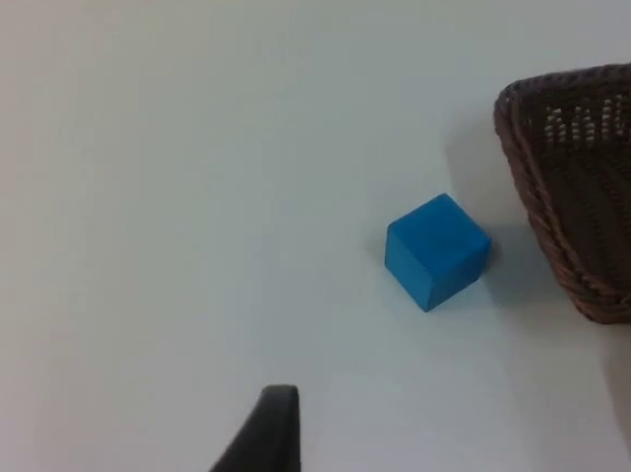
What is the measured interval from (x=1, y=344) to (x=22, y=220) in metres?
0.104

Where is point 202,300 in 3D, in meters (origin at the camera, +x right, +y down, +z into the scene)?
(-0.079, 0.045, 0.470)

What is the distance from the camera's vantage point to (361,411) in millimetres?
421

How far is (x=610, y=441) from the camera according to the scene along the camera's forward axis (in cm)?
40.4

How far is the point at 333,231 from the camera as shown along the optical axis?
0.499m

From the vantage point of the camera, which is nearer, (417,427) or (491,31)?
(417,427)

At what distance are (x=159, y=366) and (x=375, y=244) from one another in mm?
173

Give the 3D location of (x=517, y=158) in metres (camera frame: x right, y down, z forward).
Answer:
(0.132, -0.051, 0.443)

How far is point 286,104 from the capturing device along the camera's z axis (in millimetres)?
575

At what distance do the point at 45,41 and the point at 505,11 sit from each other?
426mm

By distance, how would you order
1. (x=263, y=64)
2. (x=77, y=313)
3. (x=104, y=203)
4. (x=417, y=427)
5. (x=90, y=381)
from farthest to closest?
(x=263, y=64), (x=104, y=203), (x=77, y=313), (x=90, y=381), (x=417, y=427)

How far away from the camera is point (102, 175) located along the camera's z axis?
21.23 inches

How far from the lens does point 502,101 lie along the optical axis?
0.471 metres

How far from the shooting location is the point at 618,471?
15.51 inches

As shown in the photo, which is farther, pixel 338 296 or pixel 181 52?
pixel 181 52

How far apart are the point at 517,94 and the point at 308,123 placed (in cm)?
17.1

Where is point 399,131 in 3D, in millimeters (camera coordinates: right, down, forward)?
(69, -86, 553)

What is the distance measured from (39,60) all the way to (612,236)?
1.657 feet

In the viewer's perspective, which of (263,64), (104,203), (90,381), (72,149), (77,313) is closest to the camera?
(90,381)

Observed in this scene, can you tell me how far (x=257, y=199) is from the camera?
1.703 ft

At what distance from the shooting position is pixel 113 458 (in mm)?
412

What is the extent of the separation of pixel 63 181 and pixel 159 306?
0.146m

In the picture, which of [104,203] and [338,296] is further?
[104,203]
